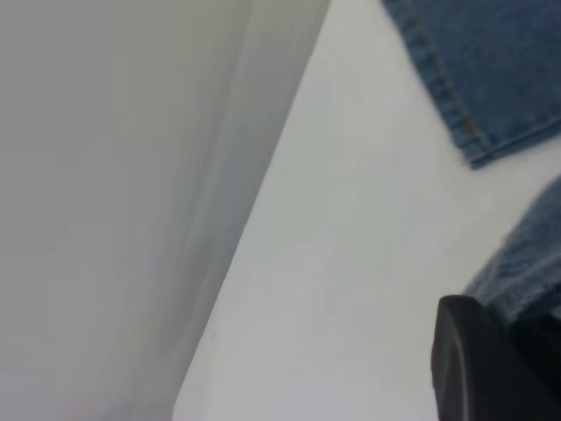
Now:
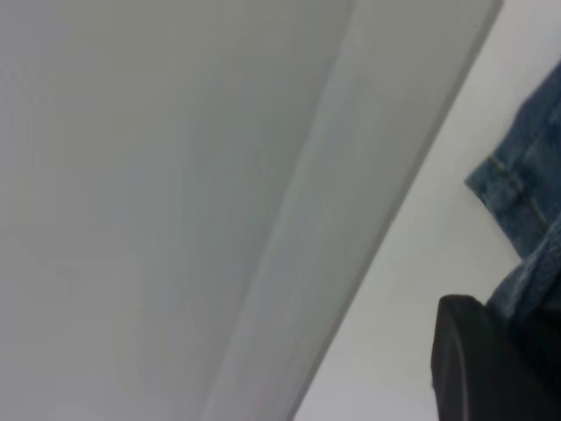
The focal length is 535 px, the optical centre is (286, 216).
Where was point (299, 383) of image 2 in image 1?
[256, 139]
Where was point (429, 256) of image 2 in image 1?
[335, 19]
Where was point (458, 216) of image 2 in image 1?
out of view
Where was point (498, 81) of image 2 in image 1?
out of view
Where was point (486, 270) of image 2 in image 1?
[365, 17]
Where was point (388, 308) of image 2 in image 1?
[310, 64]
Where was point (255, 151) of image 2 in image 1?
out of view
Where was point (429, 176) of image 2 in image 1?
out of view
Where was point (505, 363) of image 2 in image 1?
on the gripper
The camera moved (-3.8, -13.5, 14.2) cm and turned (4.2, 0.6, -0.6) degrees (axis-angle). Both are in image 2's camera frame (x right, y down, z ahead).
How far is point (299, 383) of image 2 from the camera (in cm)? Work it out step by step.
In image 1: (256, 139)
Lens distortion: small
Without the rotation = (256, 139) rotated by (-4.2, -0.6, 0.6) degrees = (251, 178)
Shift in y = 178 - 383 = -205 px
Pixels from centre = 178 - 216 = -38 px
Depth = (focal length * move down - pixels from centre * move ahead) / shift = (535 * (-13.5) - (-38) * 14.2) / (-205) = (-7222.5 - (-539.6)) / (-205) = -6682.9 / (-205) = 32.6 cm
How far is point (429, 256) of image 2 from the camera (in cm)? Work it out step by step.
In image 1: (335, 19)
Lens distortion: small
Without the rotation = (335, 19) rotated by (-4.2, -0.6, 0.6) degrees = (330, 63)
Shift in y = 63 - 256 = -193 px
Pixels from centre = 63 - 216 = -153 px
Depth = (focal length * move down - pixels from centre * move ahead) / shift = (535 * (-13.5) - (-153) * 14.2) / (-193) = (-7222.5 - (-2172.6)) / (-193) = -5049.9 / (-193) = 26.2 cm
